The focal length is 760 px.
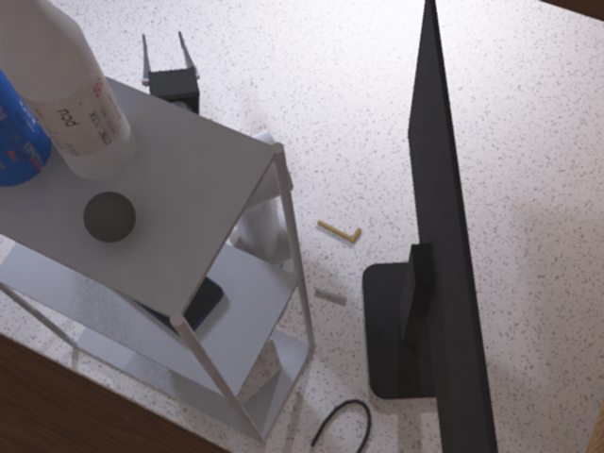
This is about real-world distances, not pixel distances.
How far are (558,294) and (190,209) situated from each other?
2.582ft

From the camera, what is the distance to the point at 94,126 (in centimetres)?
56.9

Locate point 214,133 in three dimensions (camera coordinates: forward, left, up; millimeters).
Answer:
(643, 74, 78)

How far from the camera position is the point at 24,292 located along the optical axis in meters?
0.928

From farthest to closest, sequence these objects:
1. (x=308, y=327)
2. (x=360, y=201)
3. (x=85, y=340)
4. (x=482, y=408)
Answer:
(x=360, y=201) > (x=85, y=340) > (x=308, y=327) > (x=482, y=408)

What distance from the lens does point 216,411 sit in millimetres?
1161

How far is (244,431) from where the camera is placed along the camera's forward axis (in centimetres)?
114.7

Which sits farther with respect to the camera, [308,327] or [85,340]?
[85,340]

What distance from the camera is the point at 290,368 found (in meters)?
1.182

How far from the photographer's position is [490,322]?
120.1cm

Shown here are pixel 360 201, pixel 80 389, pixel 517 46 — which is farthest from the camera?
pixel 80 389

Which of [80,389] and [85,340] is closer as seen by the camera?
[85,340]

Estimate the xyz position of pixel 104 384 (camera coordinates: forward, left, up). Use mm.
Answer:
(1196, 310, -248)

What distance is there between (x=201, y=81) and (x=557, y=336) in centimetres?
76.8

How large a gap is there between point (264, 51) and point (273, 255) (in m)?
0.478

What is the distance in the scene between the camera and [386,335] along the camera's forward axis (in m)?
1.192

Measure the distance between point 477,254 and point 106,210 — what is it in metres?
0.804

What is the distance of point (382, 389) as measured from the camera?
3.800 ft

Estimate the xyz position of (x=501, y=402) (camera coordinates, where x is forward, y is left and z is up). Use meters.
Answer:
(1.150, -0.300, -0.265)

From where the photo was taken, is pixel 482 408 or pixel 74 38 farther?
pixel 482 408

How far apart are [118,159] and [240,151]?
99 millimetres

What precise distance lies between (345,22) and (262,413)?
2.467 ft

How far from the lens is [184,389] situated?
1179mm
